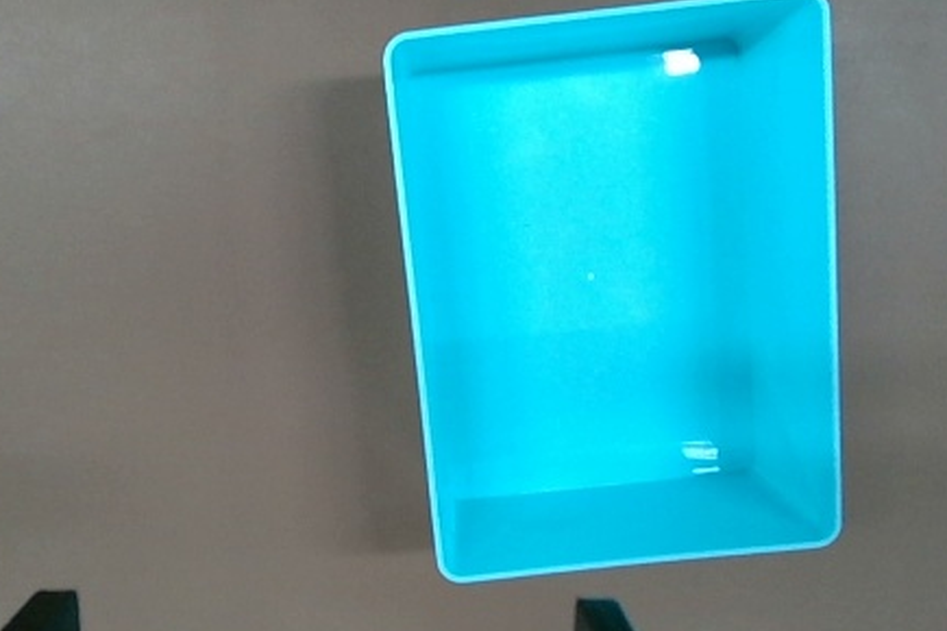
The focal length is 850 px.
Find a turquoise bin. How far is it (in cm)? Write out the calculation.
Pixel: (615, 172)
Edges: (412, 307), (834, 265)
Apparent size = √((834 - 412)² + (307 - 265)²) = 424 px
Real size ≈ 25.7 cm
Depth = focal length · real size / apparent size = 850 · 25.7 / 424 = 51.5 cm
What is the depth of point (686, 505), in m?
0.540
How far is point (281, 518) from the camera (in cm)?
60.4
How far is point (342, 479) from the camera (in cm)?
59.8
